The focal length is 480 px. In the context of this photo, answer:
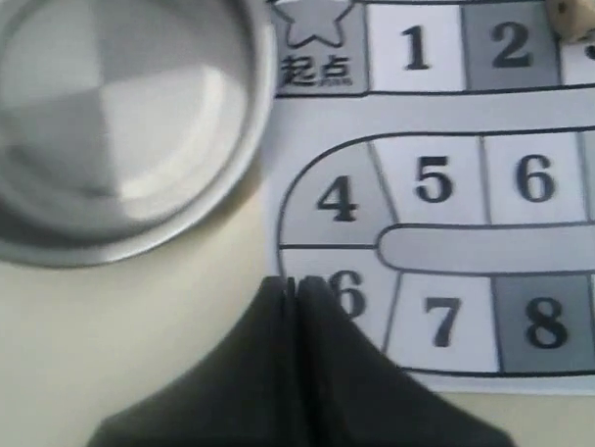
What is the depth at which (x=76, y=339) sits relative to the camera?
0.780 feet

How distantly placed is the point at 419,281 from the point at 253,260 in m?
0.08

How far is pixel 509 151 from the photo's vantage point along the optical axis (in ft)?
0.76

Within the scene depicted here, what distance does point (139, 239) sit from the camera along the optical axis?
7.67 inches

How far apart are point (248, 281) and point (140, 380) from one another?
0.07 metres

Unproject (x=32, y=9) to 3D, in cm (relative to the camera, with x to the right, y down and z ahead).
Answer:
(-13.2, -10.7, 24.0)

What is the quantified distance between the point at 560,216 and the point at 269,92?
0.15m

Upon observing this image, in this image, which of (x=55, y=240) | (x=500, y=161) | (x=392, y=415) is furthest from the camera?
(x=500, y=161)

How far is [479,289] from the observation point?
0.752ft

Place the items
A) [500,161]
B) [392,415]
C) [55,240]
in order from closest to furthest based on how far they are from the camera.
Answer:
[392,415], [55,240], [500,161]

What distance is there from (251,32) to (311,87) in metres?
0.04

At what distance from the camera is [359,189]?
0.765ft

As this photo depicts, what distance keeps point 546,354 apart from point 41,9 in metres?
0.29

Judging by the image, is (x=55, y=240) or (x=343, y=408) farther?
(x=55, y=240)

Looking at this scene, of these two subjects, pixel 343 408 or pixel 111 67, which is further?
pixel 111 67

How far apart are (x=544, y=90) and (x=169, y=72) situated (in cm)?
18.2

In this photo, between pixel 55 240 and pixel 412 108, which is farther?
pixel 412 108

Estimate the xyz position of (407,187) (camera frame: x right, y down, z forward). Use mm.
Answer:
(53, -17, 232)

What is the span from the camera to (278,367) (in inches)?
3.02

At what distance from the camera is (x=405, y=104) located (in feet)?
0.77

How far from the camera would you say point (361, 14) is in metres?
0.24

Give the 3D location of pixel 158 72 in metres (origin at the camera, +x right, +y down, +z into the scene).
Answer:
(-0.069, -0.075, 0.237)

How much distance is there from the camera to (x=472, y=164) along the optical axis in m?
0.23
